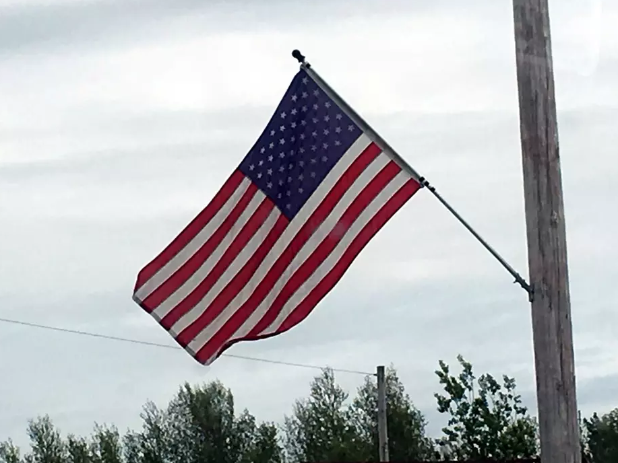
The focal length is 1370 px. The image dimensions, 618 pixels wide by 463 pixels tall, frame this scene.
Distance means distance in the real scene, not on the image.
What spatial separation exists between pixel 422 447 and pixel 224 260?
54826 millimetres

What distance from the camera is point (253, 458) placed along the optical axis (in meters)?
69.4

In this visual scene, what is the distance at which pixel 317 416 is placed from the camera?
68.8 m

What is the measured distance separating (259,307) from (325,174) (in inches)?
39.8

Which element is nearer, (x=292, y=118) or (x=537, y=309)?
(x=537, y=309)

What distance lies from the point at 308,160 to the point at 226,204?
711mm

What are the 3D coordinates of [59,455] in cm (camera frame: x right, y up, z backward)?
(-1384, -1247, -7588)

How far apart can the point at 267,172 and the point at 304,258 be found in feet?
2.40

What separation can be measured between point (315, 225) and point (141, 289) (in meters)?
1.39

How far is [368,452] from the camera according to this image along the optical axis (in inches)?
2410

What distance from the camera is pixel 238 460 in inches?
2817

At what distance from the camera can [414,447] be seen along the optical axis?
6283 cm

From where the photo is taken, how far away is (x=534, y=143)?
26.5 ft

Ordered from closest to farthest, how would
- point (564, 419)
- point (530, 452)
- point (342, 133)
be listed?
1. point (564, 419)
2. point (342, 133)
3. point (530, 452)

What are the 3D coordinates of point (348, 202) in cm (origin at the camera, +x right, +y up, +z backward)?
(26, 19, -912)

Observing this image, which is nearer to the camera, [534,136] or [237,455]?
[534,136]

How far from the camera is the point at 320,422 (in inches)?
2684

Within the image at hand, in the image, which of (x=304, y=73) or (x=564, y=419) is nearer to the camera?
(x=564, y=419)

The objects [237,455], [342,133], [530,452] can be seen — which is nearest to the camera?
[342,133]

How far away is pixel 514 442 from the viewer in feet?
179

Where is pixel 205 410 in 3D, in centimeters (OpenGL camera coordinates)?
(-559, -974, -7418)

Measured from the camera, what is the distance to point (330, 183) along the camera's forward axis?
9.17m

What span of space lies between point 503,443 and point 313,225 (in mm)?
47731
